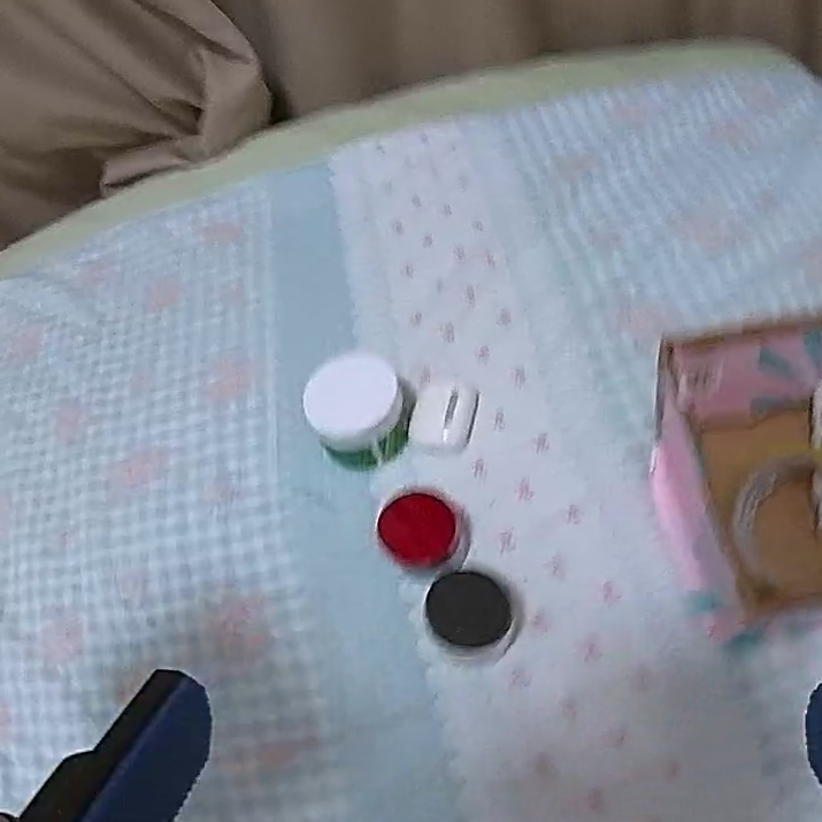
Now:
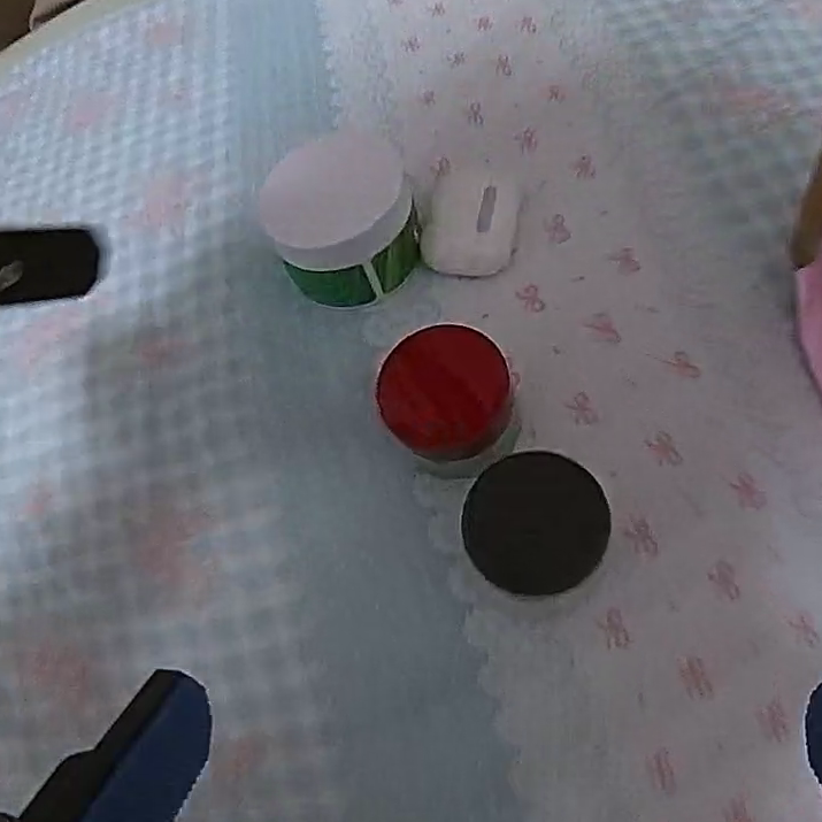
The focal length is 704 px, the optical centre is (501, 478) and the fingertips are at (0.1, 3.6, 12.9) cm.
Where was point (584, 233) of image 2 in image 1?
[515, 423]
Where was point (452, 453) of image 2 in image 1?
[421, 570]
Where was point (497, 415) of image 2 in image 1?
[449, 547]
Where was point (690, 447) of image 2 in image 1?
[573, 565]
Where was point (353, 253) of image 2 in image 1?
[365, 439]
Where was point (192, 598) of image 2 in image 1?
[251, 653]
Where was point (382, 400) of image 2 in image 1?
[380, 534]
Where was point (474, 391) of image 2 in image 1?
[436, 532]
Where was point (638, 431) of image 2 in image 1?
[541, 555]
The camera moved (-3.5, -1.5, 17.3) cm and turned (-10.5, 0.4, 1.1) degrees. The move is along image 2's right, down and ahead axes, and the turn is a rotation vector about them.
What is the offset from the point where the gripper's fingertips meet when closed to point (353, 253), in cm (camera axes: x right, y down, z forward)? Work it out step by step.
In image 1: (365, 439)
Lens distortion: too large to triangulate
Estimated depth ≈ 28.5 cm
Right of the camera ≈ -6.3 cm
Down from the camera ≈ -9.6 cm
From the fingertips = (right, down, depth) − fingertips = (-6.3, -9.6, 28.5) − (0.1, 3.6, 12.9) = (-6.4, -13.2, 15.6) cm
Between the fingers? no
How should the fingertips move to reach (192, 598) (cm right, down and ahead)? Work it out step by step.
In image 1: (251, 653)
Lens distortion: too large to triangulate
Estimated depth ≈ 28.7 cm
Right of the camera ≈ -13.7 cm
Down from the camera ≈ 5.3 cm
From the fingertips = (right, down, depth) − fingertips = (-13.7, 5.3, 28.7) − (0.1, 3.6, 12.9) = (-13.8, 1.7, 15.8) cm
Between the fingers? no
